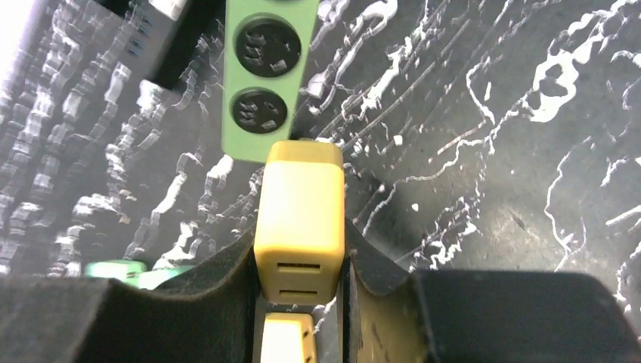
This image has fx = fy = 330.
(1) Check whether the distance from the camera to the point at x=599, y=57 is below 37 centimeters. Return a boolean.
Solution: true
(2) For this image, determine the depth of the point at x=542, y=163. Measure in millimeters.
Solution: From where the picture was taken, the point at x=542, y=163 is about 198 millimeters away.
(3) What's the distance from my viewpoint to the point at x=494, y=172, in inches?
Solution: From where the picture was taken, the point at x=494, y=172 is about 8.2 inches away.
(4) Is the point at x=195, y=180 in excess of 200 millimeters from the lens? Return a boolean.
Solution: true
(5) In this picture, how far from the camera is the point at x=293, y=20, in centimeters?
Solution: The camera is separated from the point at x=293, y=20 by 16.1 centimeters.
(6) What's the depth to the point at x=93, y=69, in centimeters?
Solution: The point at x=93, y=69 has a depth from the camera of 36.9 centimeters.
